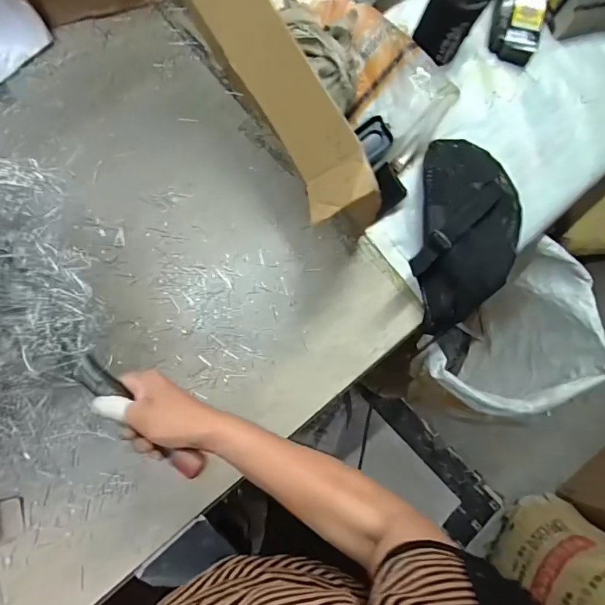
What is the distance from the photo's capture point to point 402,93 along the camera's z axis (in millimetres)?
582

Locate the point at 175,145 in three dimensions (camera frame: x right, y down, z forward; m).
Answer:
(-0.202, -0.249, 0.656)

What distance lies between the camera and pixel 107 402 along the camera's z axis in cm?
39.4

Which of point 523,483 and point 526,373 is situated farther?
point 523,483

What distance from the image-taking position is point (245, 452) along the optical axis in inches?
15.42

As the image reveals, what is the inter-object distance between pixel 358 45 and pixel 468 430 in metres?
1.208

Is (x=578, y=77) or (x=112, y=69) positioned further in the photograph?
(x=578, y=77)

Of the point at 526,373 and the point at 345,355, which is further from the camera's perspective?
the point at 526,373

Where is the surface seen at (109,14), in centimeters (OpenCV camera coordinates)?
(-32.1, -48.1, 68.8)

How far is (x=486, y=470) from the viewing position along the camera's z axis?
1405 millimetres

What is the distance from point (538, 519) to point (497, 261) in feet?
3.866

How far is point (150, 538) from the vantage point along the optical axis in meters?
0.582

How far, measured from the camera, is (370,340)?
63.0 cm

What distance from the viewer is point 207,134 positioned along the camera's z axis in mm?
665

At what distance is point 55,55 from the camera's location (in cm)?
66.9

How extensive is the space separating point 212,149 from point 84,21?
0.308m

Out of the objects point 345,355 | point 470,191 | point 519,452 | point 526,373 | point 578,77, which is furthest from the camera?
point 519,452

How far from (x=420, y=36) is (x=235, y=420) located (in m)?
0.653

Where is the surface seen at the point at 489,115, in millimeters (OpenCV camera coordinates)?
(308, -307, 679)

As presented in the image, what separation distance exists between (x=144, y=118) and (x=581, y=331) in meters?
0.863

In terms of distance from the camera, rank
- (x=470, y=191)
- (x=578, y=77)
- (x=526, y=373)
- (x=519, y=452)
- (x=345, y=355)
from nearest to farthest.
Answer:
(x=470, y=191) < (x=345, y=355) < (x=578, y=77) < (x=526, y=373) < (x=519, y=452)

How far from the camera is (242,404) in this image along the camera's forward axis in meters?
0.609

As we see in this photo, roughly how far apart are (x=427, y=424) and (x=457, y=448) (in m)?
0.139
